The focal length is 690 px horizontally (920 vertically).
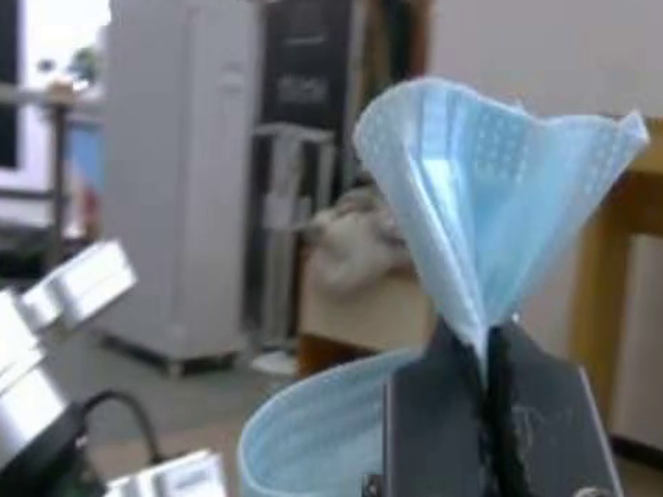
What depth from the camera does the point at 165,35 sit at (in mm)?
2541

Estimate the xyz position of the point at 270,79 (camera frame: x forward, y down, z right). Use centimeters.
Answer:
(364.9, -63.7, -29.4)

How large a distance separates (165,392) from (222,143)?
2.355ft

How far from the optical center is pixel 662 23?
6.914ft

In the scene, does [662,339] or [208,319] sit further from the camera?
[208,319]

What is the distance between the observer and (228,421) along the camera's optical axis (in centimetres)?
207.4

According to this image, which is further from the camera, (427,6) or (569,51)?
(427,6)

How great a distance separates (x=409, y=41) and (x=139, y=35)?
1.364 meters

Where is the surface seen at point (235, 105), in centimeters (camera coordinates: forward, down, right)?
(263.1, -38.4, -34.0)

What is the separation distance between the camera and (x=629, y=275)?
6.942 feet

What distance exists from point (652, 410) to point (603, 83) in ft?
2.714

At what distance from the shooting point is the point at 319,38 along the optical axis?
3.530 m

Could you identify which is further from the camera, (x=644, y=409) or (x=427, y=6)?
(x=427, y=6)

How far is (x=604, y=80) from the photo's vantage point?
2236 millimetres

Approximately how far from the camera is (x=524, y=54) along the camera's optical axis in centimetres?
246.2

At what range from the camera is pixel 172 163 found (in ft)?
8.256

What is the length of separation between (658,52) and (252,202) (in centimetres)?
159.9
